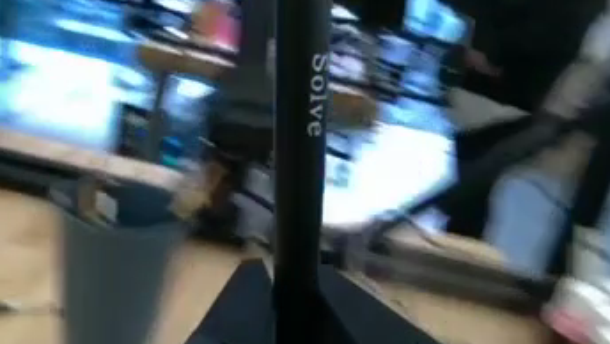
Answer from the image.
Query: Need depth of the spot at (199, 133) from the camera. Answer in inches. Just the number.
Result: 22.9
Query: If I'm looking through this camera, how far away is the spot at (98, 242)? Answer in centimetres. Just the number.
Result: 34.7
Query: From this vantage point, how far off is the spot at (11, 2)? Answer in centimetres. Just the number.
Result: 390.4
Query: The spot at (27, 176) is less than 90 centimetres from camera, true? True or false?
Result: True.
